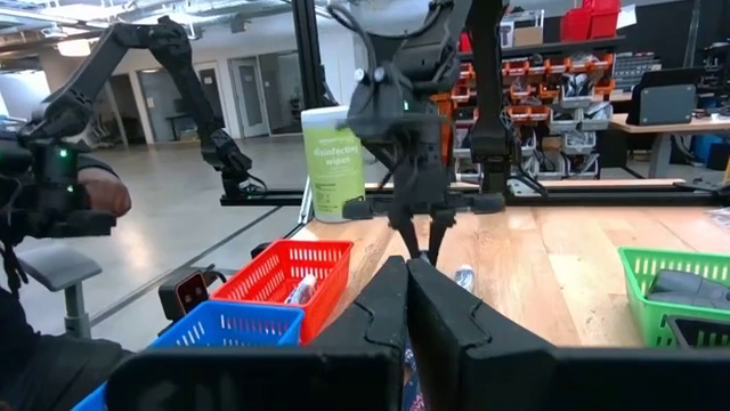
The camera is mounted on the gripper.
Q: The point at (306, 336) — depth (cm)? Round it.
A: Depth: 35 cm.
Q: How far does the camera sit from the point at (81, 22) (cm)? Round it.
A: The point at (81, 22) sits about 421 cm away.
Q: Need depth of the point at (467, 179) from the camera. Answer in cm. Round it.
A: Maybe 80 cm.
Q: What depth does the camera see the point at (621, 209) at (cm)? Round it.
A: Close to 65 cm.
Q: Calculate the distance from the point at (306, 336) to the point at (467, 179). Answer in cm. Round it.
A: 56 cm
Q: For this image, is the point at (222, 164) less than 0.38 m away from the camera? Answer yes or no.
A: no
